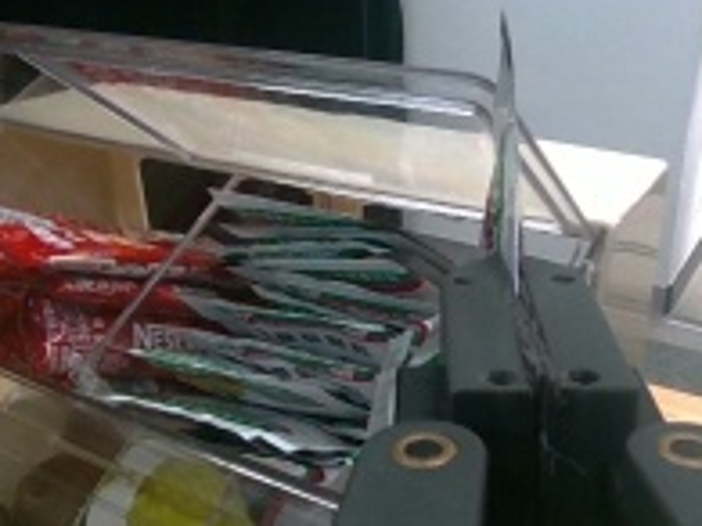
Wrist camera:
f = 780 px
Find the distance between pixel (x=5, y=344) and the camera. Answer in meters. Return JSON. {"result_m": 0.245}
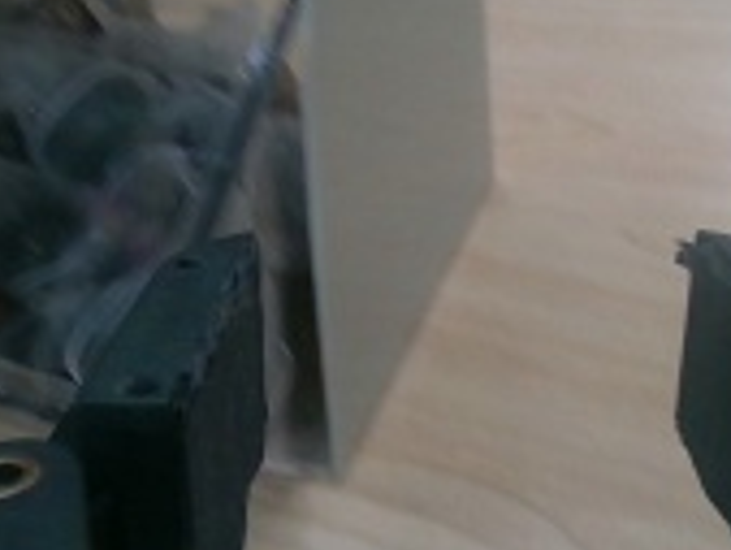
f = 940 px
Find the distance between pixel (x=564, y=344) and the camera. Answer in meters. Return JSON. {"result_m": 0.267}
